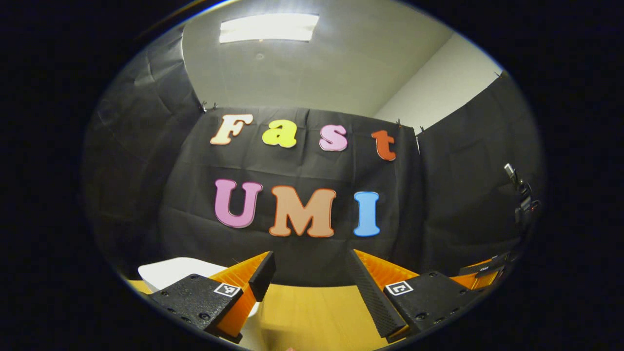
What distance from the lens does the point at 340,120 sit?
99.4cm

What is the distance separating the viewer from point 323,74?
143.5 centimetres

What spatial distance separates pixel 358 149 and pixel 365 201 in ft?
1.183

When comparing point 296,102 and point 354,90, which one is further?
point 296,102

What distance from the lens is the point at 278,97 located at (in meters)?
1.857

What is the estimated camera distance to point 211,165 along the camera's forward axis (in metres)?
0.812

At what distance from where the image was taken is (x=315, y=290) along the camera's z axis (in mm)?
574

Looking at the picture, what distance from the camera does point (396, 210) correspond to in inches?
28.69

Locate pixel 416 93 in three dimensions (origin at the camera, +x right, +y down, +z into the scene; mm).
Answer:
(1059, -962, 1083)

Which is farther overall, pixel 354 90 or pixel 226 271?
pixel 354 90

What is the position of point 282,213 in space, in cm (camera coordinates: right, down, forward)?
(-15.0, 21.2, 75.2)

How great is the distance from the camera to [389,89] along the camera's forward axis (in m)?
1.452

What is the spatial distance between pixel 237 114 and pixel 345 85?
1.357 m

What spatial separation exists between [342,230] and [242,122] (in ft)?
3.301

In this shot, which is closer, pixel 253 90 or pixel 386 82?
pixel 386 82

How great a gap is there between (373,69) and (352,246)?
1.902 metres

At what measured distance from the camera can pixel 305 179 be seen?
836 mm

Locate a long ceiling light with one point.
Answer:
(269, 28)
